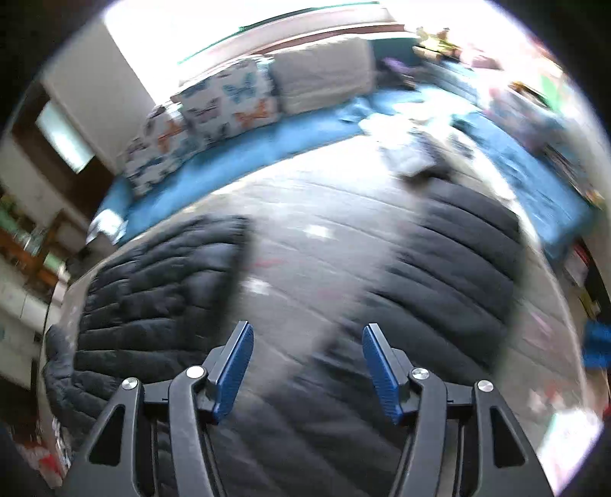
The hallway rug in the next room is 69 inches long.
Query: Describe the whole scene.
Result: A dark quilted garment is spread over a pale, patterned surface in an indoor room, with the gripper's fingers in front of it. Behind it is seating covered in blue, with cushions along the back and assorted clutter to the right.
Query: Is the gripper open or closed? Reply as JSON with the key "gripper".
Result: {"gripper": "open"}
Query: Answer this for the image: the spot at (306,222) closer to the camera than the point at (154,194)? (yes/no)
Result: yes
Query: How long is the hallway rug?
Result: The hallway rug is 69 inches long.
Query: I'm trying to tell which is farther from the camera, the point at (162,260) or the point at (141,136).
Result: the point at (141,136)
Query: Is the point at (133,164) or the point at (234,229) the nearer one?
Result: the point at (234,229)
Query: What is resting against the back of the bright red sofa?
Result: Cushions, but the sofa is blue.
Query: From where this photo was taken, how far away is the point at (286,240)? I need it in centimeters.
Result: 29 cm
